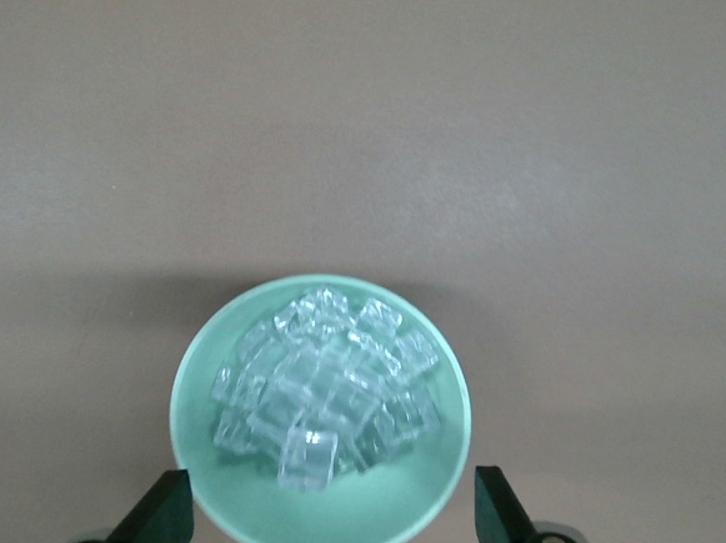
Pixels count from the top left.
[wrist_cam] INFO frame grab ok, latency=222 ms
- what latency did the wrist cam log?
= It logged 222 ms.
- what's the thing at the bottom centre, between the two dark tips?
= It's a round bowl.
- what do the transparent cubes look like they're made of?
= They look like clear plastic or ice.
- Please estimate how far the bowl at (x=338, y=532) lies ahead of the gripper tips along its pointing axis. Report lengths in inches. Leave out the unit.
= 2.4
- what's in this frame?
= A pale green bowl full of clear cubes sits on a plain brownish-grey surface, with two dark gripper fingers at the bottom edge.
